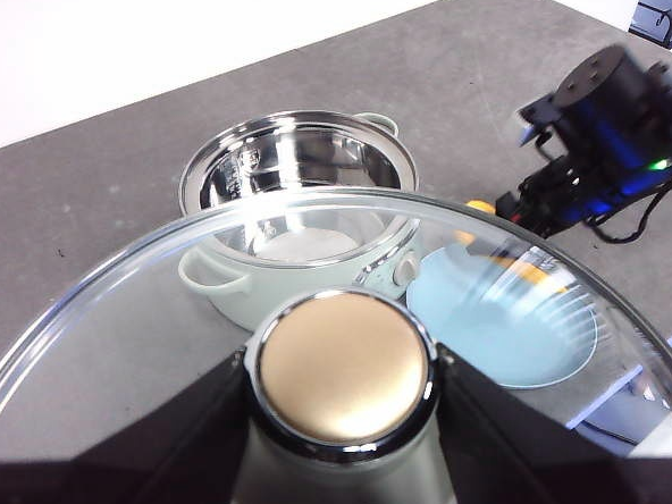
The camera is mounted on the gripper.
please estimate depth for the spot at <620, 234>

approx. 62.9 centimeters

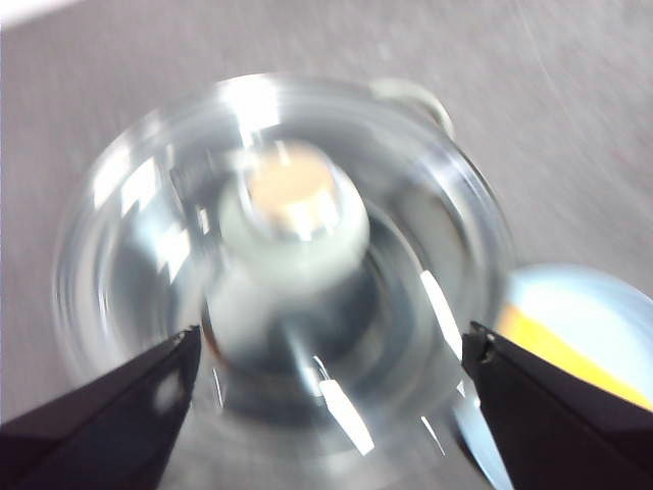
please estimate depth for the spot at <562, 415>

approx. 8.8 centimeters

